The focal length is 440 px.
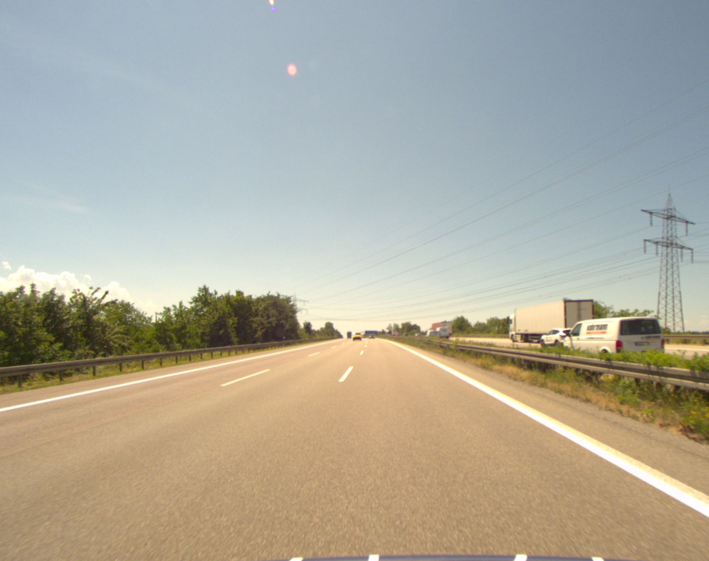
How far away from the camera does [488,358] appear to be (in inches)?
753

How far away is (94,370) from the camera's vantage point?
2213 cm

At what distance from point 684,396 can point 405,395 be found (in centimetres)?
572

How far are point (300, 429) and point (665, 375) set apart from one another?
6663mm

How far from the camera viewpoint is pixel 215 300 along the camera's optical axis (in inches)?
1903

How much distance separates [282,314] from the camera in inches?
2866

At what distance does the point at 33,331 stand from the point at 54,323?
1318 millimetres

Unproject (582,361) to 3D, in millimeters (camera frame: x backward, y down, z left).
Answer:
(-10970, 2128, -6011)

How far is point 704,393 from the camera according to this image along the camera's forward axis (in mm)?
6543

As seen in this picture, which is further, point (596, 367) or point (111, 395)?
point (111, 395)

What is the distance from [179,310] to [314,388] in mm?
30966

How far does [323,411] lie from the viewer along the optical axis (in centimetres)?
903

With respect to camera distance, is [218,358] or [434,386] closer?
[434,386]

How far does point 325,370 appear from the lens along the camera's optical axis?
19083 millimetres

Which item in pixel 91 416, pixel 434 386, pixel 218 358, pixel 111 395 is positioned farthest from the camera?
pixel 218 358

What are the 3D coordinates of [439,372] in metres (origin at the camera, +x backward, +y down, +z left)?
(-16.18, 3.53, -3.28)

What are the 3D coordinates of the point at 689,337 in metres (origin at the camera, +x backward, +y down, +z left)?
(-13.31, 1.83, -10.76)

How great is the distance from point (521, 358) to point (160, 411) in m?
11.9

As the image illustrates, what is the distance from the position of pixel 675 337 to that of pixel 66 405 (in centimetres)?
1743

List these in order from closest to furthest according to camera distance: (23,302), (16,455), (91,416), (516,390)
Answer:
(16,455) → (91,416) → (516,390) → (23,302)

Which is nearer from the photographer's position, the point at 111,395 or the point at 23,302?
the point at 111,395

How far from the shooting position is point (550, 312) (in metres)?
40.7

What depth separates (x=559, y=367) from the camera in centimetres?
1199
